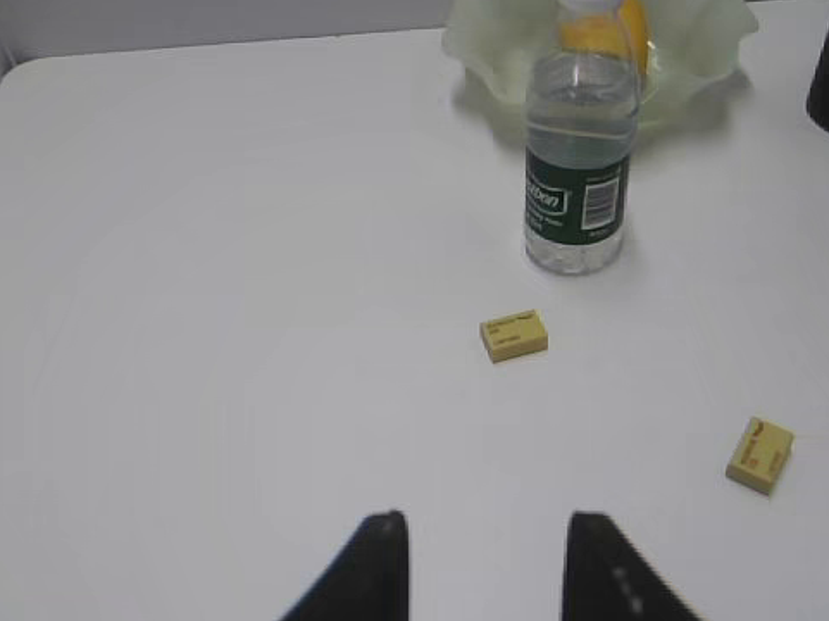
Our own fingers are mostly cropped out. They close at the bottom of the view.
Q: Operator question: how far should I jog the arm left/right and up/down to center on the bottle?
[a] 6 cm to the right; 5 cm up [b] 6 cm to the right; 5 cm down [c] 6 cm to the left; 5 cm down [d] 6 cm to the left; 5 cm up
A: a
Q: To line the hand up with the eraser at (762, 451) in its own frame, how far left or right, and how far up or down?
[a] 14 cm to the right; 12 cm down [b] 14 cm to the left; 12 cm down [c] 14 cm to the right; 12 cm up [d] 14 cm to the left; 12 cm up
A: a
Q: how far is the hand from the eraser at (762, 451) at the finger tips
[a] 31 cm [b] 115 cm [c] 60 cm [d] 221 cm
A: a
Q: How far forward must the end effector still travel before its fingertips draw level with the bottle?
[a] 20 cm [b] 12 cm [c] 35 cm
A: c
